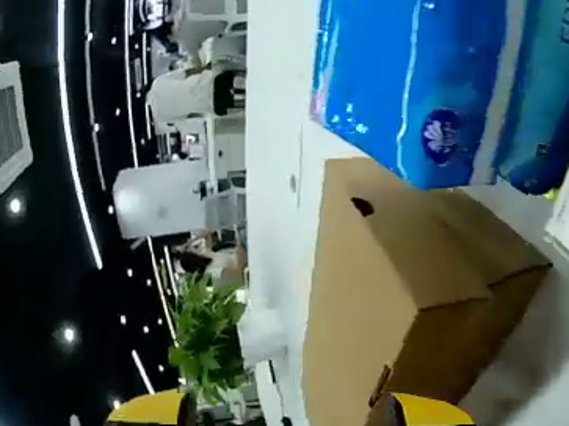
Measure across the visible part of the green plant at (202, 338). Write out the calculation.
Real span: about 16.1 cm
Edges: (178, 340), (238, 337)
Apparent span = sqrt((238 - 178)^2 + (340 - 337)^2) = 60 px
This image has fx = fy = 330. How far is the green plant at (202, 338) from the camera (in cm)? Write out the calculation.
Depth = focal length * real span / apparent span = 330 * 16.1 / 60 = 88.6 cm
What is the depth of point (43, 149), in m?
2.729
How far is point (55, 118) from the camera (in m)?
2.920
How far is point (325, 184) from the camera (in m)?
0.245
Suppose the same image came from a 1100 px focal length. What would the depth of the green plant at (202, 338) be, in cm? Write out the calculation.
Depth = focal length * real span / apparent span = 1100 * 16.1 / 60 = 295.2 cm
